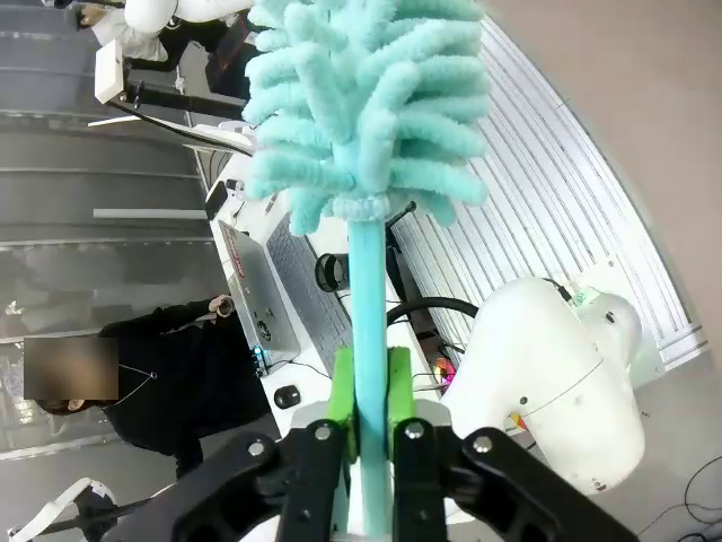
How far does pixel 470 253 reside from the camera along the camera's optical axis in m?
0.70

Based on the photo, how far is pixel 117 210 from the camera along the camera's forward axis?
281.8cm

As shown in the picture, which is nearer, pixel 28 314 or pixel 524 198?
pixel 524 198

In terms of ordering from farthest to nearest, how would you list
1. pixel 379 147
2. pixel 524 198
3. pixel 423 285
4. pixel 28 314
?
pixel 28 314
pixel 423 285
pixel 524 198
pixel 379 147

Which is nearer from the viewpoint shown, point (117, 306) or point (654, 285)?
point (654, 285)

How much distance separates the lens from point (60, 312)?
90.15 inches

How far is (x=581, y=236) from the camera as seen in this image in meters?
0.57

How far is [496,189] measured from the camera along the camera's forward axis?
65.0cm

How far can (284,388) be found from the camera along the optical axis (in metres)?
1.00

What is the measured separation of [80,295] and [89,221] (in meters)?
0.60

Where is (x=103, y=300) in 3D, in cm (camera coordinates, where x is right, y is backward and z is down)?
(-187.0, -255.5, 15.3)

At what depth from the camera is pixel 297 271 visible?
94.8 cm

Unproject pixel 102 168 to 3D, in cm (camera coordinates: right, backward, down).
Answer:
(-211.9, -279.0, -91.2)

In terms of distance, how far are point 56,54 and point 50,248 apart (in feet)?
5.74

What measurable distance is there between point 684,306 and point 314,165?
0.63 meters

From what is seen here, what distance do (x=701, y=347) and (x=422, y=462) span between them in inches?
24.73

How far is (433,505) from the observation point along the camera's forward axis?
77 mm

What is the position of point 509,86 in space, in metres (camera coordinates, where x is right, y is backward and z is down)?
(0.258, -0.616, -0.334)

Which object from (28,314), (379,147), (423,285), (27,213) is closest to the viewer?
(379,147)

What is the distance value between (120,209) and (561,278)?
3.21 m

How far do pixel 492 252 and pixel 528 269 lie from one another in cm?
7.0

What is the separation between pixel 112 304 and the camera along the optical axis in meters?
2.60

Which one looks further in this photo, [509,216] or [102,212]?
[102,212]
